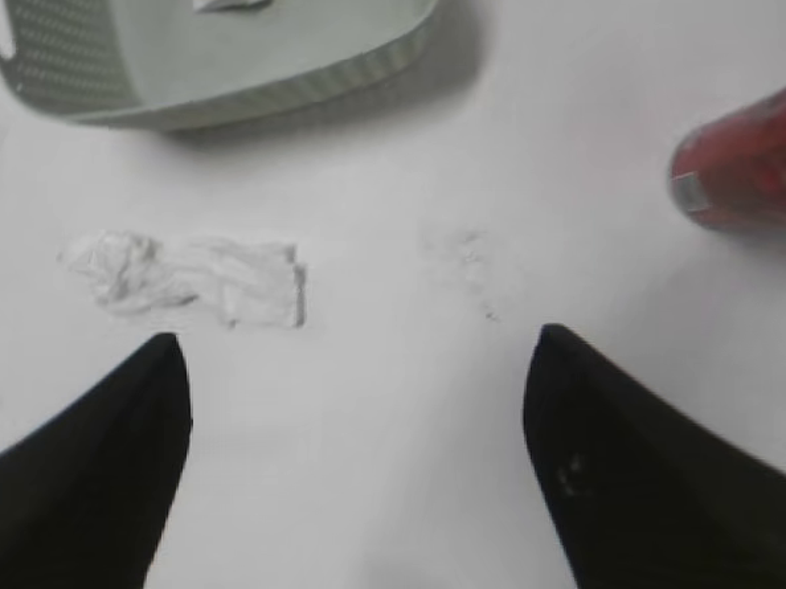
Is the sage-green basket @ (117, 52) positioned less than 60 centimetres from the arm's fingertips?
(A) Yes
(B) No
A

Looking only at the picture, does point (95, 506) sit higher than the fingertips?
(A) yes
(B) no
B

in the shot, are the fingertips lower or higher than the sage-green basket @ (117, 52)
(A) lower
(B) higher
A

